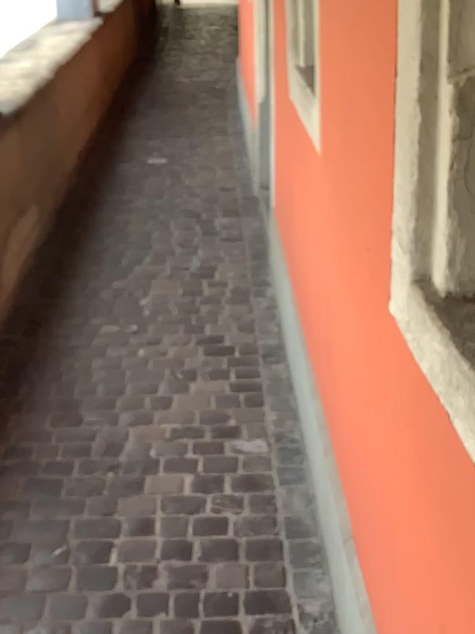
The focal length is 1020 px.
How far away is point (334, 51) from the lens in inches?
65.7

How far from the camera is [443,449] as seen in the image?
1231mm

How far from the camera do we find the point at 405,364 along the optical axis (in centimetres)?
145

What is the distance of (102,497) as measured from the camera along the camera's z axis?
268 cm

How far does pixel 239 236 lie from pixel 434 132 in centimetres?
335

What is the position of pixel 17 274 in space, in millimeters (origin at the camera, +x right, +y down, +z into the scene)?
(-912, -176, 4205)

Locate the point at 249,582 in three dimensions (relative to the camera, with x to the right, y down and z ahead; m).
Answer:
(0.03, 0.61, 2.35)

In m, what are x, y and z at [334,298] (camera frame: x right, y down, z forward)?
(0.18, -0.04, 1.95)

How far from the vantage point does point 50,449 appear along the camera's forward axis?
2.91 meters

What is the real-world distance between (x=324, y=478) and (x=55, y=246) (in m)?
2.22

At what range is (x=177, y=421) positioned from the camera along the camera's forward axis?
10.00 ft

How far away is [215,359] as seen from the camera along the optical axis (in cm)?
343

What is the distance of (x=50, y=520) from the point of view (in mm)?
2585

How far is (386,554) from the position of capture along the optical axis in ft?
5.54
